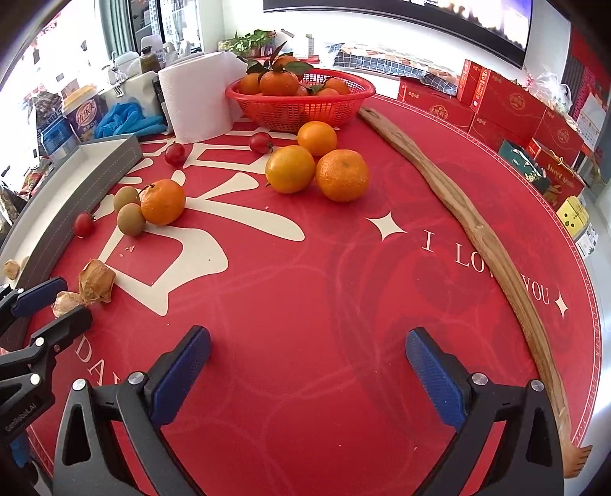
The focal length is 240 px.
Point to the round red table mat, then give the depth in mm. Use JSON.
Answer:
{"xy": [306, 289], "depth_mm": 130}

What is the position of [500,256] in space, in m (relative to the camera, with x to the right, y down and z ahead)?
(0.145, -0.003, 0.134)

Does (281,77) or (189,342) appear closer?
(189,342)

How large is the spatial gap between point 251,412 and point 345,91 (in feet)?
1.060

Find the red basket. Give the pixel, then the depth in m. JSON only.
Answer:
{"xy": [302, 103], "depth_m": 0.174}

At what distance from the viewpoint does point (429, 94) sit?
2.888 feet

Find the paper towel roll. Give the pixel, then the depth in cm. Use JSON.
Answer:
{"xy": [196, 101], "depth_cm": 18.7}

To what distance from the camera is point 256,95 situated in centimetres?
21.5

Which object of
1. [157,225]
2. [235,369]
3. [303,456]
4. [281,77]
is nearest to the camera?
[303,456]

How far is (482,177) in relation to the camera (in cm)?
20.5

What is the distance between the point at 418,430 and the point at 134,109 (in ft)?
1.537

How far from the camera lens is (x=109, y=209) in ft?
0.561

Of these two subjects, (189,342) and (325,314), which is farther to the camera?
(325,314)

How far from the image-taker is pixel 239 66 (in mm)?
207

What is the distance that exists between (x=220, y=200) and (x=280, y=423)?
15.5cm

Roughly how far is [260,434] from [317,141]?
0.206 meters

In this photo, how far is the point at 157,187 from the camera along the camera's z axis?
0.445ft

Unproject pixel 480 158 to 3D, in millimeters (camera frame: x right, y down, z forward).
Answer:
(233, -138, 233)

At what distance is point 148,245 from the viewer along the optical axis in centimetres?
14.5

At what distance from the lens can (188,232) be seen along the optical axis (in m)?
0.151
